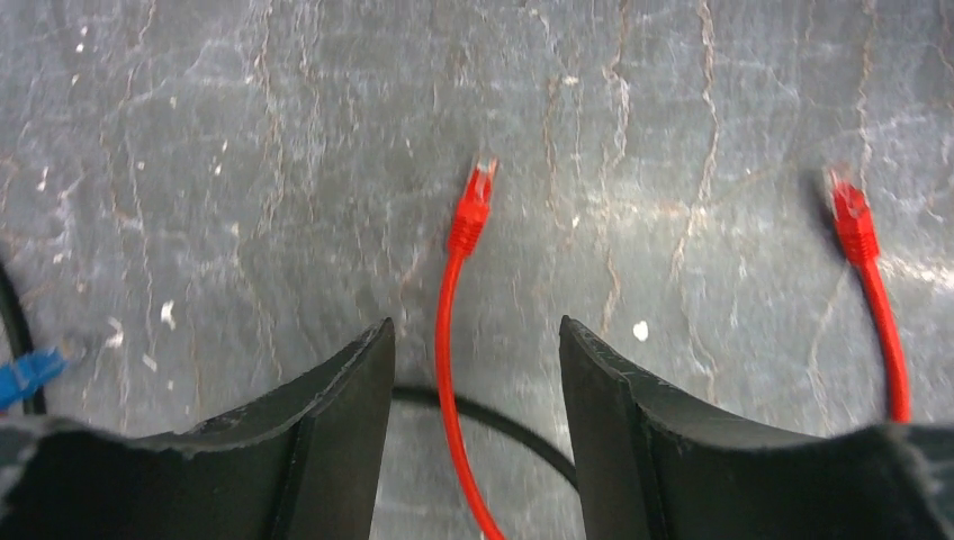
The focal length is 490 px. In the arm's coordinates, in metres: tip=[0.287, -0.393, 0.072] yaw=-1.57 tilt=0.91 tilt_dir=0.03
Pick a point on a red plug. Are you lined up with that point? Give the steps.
Red plug: pixel (471, 214)
Where the gripper would land, going straight down: (484, 318)
Offset right in the picture ≈ -0.005 m
Offset up in the picture ≈ 0.043 m
Picture right, in the arm's axes = (cos(yaw), sin(yaw)) = (cos(-1.57), sin(-1.57)) = (0.001, -1.000)
Picture up, in the arm's axes = (-sin(yaw), cos(yaw)) = (1.000, 0.001)
Move = offset right × picture right + offset up × picture up = -0.005 × (0.001, -1.000) + 0.043 × (1.000, 0.001) = (0.043, 0.005) m
New position = tip + move = (0.287, -0.393) + (0.043, 0.005) = (0.330, -0.388) m
Length of the move = √(0.043² + 0.005²) = 0.043 m
Lined up (within 0.02 m)? 0.043 ≥ 0.02, so no
